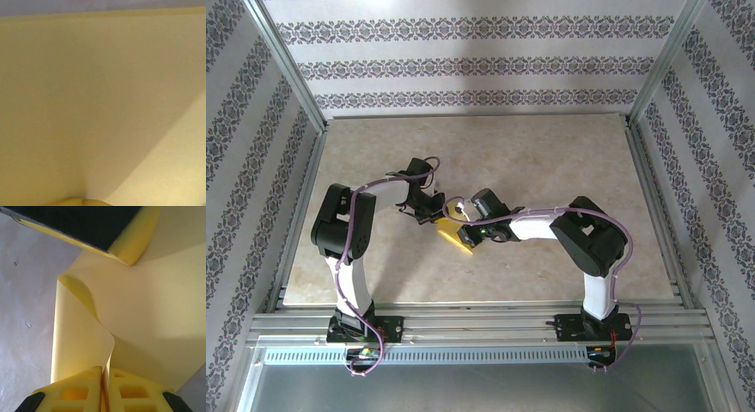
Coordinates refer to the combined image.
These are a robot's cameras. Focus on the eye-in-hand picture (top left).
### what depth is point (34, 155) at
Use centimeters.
7.5

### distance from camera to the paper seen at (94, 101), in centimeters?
7.7

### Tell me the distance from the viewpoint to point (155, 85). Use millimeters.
86

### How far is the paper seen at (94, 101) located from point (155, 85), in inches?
0.7

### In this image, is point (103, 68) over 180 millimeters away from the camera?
No

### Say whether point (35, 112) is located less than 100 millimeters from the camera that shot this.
Yes

